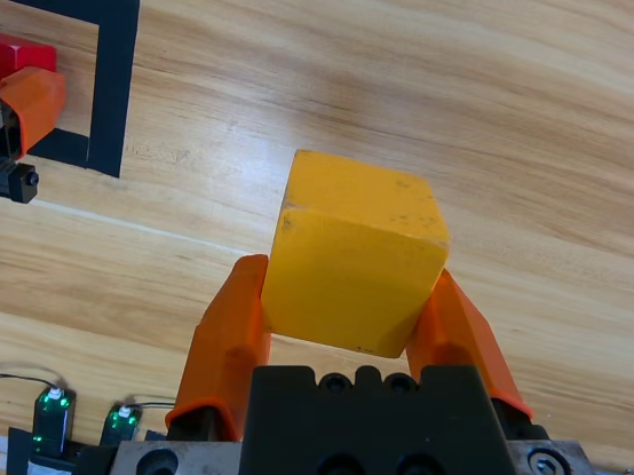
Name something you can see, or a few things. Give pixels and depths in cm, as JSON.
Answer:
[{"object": "square", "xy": [111, 85], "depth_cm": 25.3}, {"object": "yellow cube", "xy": [358, 266], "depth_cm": 11.3}]

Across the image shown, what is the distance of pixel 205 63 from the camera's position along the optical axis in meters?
0.248

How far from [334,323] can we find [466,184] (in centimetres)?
18.3

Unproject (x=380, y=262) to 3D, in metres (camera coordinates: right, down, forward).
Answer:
(0.016, 0.006, 0.113)

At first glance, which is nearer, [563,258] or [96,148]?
[96,148]

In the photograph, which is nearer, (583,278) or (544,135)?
(544,135)

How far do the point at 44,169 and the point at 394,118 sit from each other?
8.40 inches

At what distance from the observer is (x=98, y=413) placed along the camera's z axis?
0.347 metres

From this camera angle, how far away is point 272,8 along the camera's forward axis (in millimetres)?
237

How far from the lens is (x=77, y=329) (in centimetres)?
31.6

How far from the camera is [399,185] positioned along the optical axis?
0.427 feet

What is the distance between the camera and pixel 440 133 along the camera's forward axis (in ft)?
0.860

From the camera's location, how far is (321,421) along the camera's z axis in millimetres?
71

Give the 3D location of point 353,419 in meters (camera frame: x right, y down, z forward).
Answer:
(0.006, 0.029, 0.071)

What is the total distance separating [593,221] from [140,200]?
0.287m

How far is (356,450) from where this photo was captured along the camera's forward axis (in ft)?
0.218

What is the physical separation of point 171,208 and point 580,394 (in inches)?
12.99

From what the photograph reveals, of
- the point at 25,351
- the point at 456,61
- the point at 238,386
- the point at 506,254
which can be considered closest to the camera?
the point at 238,386
